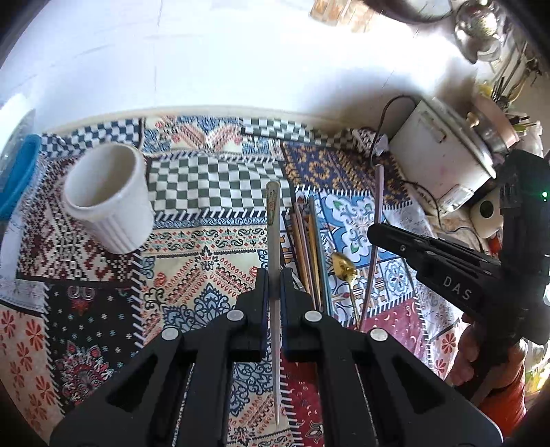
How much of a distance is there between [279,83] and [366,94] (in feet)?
0.65

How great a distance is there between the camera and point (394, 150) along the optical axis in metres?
0.41

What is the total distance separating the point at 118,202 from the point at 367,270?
1.008ft

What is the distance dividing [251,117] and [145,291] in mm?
320

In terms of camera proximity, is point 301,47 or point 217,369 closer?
point 217,369

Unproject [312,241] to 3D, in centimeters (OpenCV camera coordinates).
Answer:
(4.9, 2.6, 27.6)

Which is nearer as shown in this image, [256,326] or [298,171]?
[256,326]

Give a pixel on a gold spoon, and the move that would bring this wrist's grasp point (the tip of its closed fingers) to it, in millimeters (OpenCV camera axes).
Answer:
[343, 266], offset (91, 25, 137)

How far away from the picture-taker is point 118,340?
0.14 m

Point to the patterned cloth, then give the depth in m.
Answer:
[193,240], 0.230 m

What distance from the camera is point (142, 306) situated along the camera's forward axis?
0.571 feet

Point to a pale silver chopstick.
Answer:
[273, 224]

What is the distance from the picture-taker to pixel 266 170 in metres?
0.32

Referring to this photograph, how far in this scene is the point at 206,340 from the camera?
0.07 m

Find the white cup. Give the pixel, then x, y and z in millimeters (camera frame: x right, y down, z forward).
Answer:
(108, 203), at (-132, -15, 128)

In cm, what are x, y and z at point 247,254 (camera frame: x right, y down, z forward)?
(-3.3, 3.8, 24.3)

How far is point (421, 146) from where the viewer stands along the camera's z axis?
1.108ft

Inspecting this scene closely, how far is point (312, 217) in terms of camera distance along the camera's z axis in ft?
0.98

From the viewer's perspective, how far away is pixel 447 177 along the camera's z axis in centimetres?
31.1

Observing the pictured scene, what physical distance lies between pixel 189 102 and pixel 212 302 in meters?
0.31
